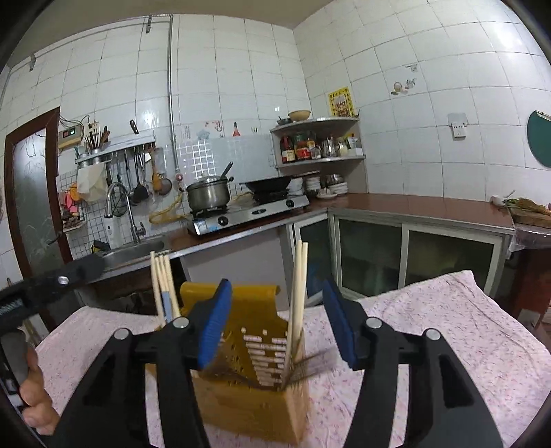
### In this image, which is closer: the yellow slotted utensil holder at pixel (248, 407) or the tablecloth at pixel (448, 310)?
yellow slotted utensil holder

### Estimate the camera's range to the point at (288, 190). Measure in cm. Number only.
139

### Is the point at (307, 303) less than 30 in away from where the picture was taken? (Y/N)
N

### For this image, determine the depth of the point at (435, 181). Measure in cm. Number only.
114

